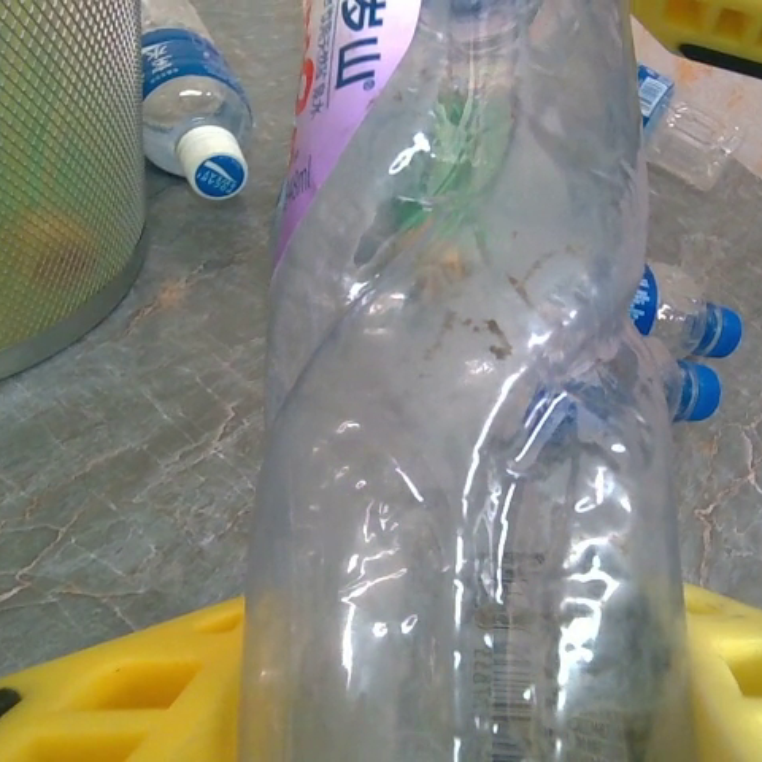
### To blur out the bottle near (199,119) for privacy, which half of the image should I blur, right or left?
left

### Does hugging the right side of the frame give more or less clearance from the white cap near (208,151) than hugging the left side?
more

